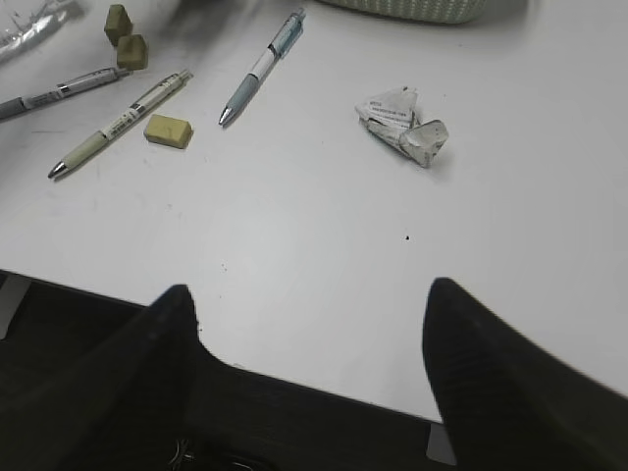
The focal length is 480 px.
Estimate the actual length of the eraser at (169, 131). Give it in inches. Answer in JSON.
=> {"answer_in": 1.4}
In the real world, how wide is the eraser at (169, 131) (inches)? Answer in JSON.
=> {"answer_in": 0.9}
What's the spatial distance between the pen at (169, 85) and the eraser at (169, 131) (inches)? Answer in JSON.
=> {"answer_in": 2.1}
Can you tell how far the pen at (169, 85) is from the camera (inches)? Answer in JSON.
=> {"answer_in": 16.4}
